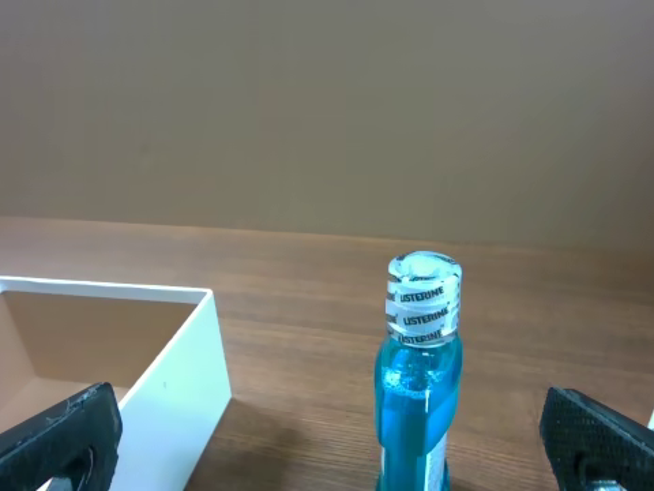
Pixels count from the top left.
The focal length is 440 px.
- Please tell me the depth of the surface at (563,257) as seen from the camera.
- about 555 mm
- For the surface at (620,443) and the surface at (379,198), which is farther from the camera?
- the surface at (379,198)
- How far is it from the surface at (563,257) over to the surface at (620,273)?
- about 66 mm
